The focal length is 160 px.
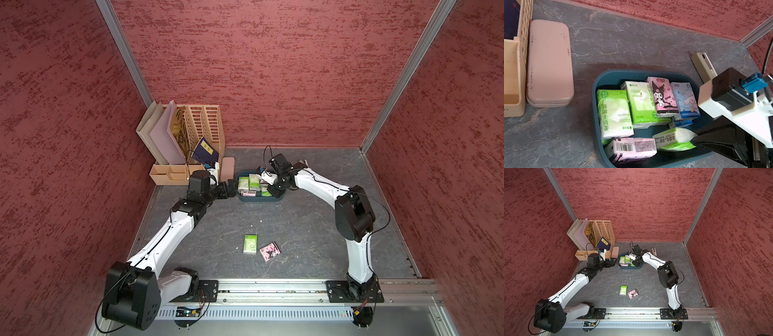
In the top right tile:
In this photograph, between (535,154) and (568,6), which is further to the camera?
(568,6)

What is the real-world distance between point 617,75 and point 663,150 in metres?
0.150

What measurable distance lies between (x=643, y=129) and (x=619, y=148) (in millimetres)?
100

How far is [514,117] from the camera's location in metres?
0.234

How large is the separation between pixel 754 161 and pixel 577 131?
0.251 meters

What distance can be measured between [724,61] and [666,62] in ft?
0.925

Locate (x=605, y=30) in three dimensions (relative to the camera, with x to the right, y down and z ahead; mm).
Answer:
(-87, -126, 414)

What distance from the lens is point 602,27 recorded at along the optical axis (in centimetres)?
41.4

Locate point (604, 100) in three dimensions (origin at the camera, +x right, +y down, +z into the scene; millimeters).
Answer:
(-55, 25, 253)

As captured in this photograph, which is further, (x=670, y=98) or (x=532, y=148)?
(x=670, y=98)

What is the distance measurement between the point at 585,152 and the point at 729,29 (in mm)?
730

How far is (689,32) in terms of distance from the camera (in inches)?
23.57

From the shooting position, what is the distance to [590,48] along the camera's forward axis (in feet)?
1.200

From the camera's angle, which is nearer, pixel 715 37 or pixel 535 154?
pixel 535 154

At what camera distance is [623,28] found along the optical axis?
44.9 centimetres

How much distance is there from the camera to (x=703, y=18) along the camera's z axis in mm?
629

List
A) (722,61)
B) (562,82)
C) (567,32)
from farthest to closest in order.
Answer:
(722,61), (567,32), (562,82)

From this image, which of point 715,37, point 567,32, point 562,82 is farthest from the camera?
point 715,37

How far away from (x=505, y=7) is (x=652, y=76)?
27.6cm

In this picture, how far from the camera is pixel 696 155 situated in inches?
10.95

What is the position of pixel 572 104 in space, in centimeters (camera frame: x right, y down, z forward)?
(-12.0, 3.5, 28.5)

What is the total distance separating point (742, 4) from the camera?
2.019 ft

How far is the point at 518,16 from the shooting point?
28.3 centimetres
